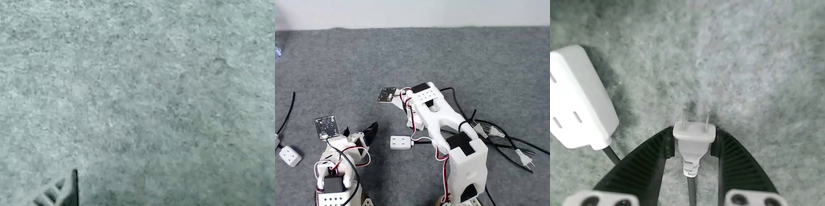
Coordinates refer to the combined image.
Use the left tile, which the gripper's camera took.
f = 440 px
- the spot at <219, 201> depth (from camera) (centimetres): 17.1
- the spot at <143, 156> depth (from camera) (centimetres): 16.8
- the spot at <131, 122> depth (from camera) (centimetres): 17.0
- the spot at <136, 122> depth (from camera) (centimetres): 17.0
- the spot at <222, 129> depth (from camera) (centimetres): 18.0
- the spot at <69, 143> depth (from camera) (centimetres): 16.2
